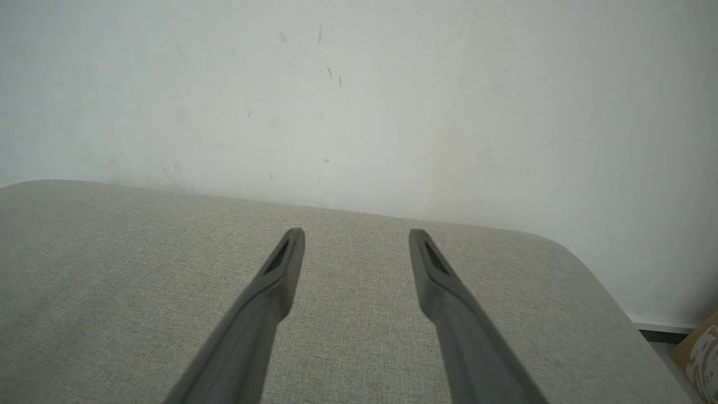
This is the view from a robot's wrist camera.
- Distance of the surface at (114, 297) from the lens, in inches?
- 10.8 in
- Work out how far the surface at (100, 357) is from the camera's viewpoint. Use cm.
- 22.3 cm
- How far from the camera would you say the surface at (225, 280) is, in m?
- 0.304 m
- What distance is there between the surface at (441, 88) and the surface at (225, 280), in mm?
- 428 mm
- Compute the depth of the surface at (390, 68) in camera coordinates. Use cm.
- 45.5 cm
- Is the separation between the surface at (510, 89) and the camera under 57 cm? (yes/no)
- Yes
